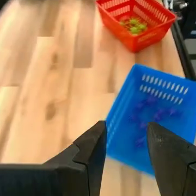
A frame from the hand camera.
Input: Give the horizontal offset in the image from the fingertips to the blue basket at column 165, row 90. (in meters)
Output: Right: 0.080 m.
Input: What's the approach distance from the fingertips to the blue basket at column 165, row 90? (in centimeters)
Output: ~19.0 cm.
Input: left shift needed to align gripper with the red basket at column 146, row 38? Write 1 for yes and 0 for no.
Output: 0
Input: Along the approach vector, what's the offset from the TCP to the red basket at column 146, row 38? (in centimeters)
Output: ~28.7 cm.
